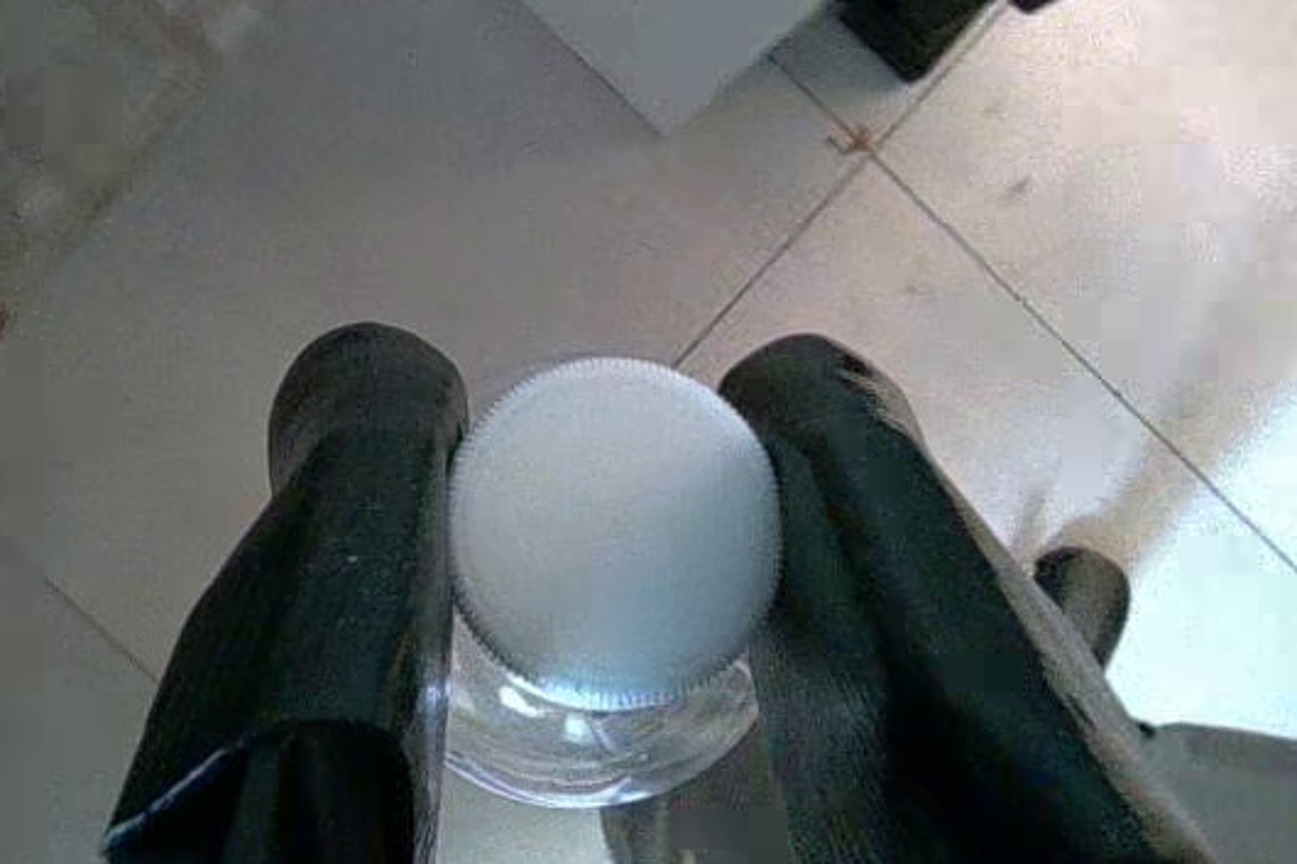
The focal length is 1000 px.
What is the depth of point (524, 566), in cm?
8.0
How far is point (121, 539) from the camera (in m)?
0.67
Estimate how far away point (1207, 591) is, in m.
0.68
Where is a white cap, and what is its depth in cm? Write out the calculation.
Position in the image: (615, 522)
Endpoints: (614, 361), (614, 708)
Size in the image = 708 - 361 = 347 px
Actual size ≈ 2.9 cm
Depth = focal length · actual size / size in the image = 1000 · 2.9 / 347 = 8.4 cm
